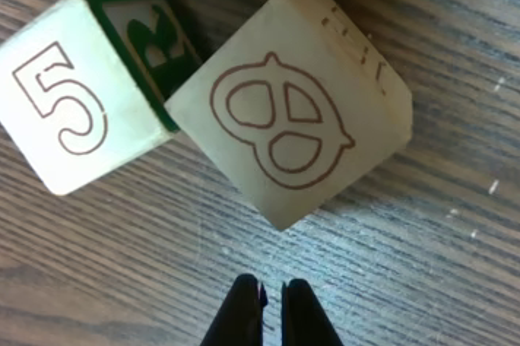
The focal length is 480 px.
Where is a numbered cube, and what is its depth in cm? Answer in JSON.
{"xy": [76, 81], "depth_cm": 8.2}
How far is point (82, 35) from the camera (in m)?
0.08
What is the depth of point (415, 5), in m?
0.09
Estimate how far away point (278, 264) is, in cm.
12.1
